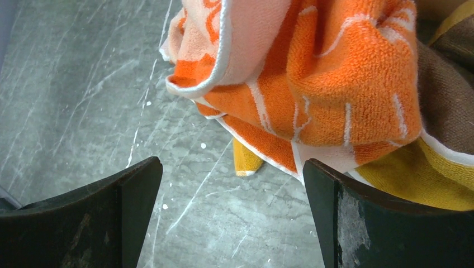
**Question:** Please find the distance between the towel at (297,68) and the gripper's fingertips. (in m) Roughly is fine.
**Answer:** 0.07 m

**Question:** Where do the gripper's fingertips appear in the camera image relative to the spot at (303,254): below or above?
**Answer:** above

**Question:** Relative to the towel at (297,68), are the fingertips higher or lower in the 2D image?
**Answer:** lower

